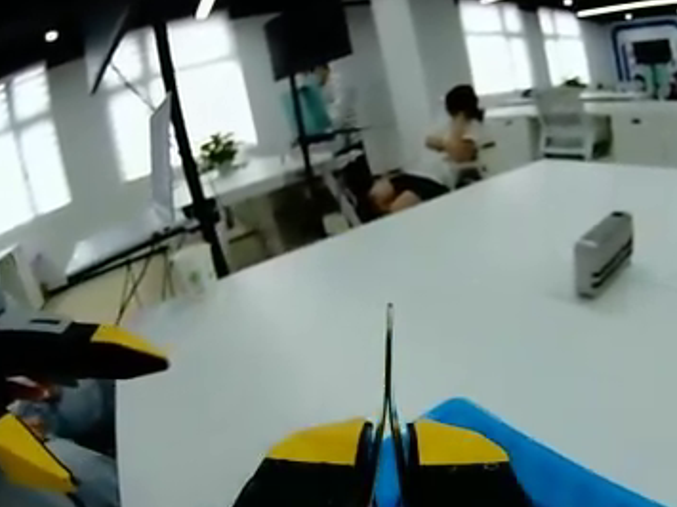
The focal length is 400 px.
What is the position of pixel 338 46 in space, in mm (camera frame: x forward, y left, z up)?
(1693, 19, 953)

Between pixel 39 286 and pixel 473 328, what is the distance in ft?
15.45

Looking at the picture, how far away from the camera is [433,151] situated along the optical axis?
94.48 inches

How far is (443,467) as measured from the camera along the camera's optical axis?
7.9 centimetres

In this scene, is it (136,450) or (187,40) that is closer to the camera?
(136,450)

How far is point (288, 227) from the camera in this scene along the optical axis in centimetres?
317.8

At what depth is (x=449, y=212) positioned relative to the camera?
0.80m

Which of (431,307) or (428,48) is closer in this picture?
(431,307)

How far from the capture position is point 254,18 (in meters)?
4.06

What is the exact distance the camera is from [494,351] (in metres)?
0.35

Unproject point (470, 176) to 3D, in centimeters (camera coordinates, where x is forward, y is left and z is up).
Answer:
(237.5, -81.3, 47.7)

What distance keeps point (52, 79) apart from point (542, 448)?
193.36 inches

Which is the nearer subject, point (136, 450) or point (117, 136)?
point (136, 450)

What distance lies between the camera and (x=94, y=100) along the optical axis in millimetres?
3551

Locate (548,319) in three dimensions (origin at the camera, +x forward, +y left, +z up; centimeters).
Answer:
(37.6, -21.6, -7.2)

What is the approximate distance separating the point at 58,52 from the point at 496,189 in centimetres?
465.0

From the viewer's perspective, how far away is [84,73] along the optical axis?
343.2 centimetres

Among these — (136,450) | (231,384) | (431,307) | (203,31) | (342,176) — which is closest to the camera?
(136,450)

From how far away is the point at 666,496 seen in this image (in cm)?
15.1

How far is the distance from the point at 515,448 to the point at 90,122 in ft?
15.23

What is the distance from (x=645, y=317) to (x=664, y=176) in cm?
62.0

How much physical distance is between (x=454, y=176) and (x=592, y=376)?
2175 mm

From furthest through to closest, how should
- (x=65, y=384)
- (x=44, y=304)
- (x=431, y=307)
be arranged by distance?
(x=44, y=304)
(x=431, y=307)
(x=65, y=384)
